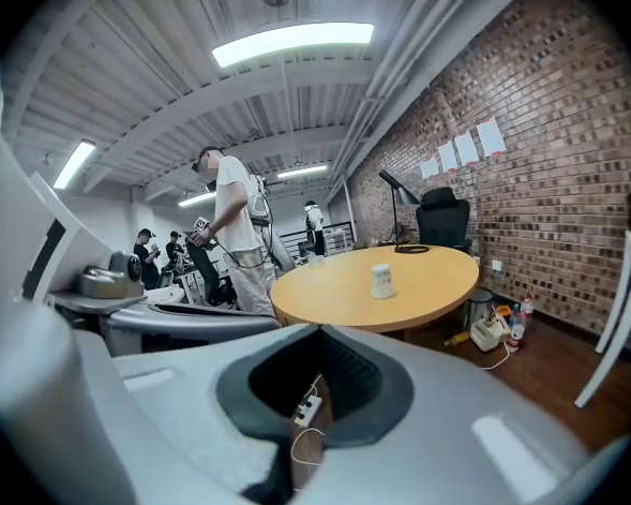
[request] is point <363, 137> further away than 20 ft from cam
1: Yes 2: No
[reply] 2
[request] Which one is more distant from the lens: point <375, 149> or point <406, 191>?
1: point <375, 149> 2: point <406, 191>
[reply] 1
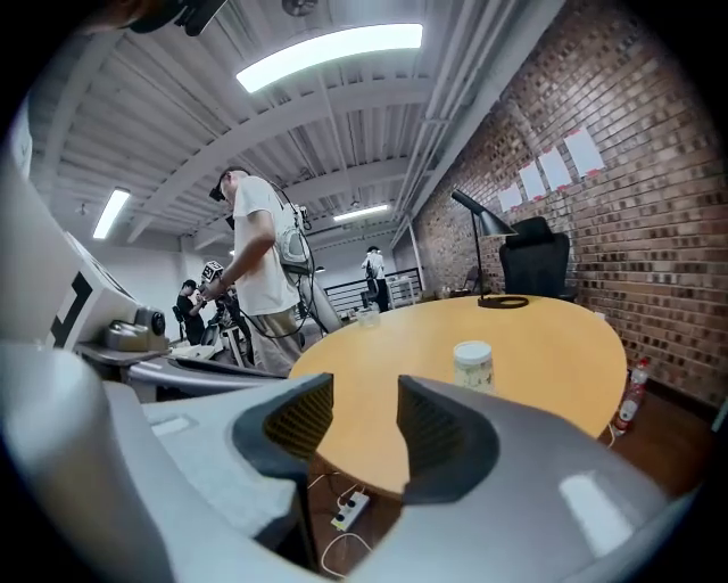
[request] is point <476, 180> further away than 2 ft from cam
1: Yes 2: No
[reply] 1
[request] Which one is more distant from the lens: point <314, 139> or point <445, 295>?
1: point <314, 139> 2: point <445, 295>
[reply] 2
